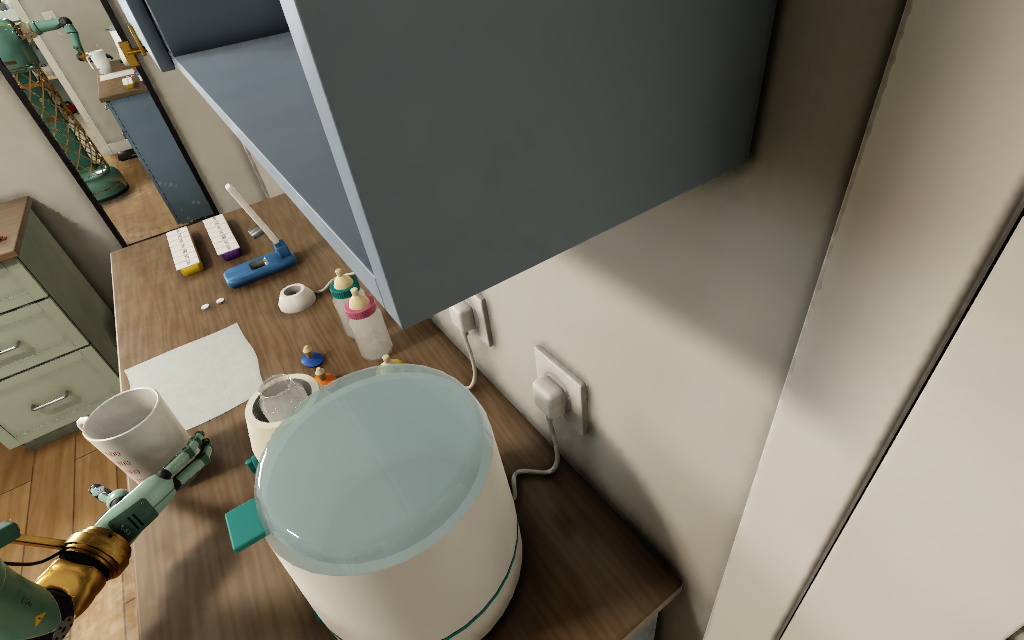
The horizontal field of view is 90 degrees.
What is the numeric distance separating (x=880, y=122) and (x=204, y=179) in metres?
2.722

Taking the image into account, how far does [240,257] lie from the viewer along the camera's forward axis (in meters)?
1.219

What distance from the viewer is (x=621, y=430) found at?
1.698 ft

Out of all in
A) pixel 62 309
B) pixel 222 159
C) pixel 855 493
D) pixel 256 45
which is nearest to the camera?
pixel 855 493

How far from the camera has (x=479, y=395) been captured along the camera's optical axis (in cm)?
78.6

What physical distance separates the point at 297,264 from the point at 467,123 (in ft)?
3.625

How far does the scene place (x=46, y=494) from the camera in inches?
72.95

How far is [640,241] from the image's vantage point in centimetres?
36.6

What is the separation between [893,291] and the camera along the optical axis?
219 millimetres

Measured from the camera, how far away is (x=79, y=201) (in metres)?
2.137

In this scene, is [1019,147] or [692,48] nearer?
[1019,147]

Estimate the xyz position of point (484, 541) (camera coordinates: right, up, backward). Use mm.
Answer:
(-24, -196, -454)

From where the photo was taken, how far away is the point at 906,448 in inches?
9.52

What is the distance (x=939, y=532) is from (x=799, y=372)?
0.310ft

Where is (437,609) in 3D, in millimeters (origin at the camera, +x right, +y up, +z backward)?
(-65, -251, -444)

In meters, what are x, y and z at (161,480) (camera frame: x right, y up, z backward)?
(-0.415, -0.190, -0.605)

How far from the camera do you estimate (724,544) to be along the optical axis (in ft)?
1.477

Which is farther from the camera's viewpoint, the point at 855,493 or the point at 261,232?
the point at 261,232

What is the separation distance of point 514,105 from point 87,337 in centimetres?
238.4

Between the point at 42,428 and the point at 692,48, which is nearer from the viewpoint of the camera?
the point at 692,48

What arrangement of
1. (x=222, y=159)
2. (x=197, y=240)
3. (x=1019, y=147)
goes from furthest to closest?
(x=222, y=159) > (x=197, y=240) > (x=1019, y=147)

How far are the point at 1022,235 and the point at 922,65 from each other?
0.067 m

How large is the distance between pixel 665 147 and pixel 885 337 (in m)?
0.131
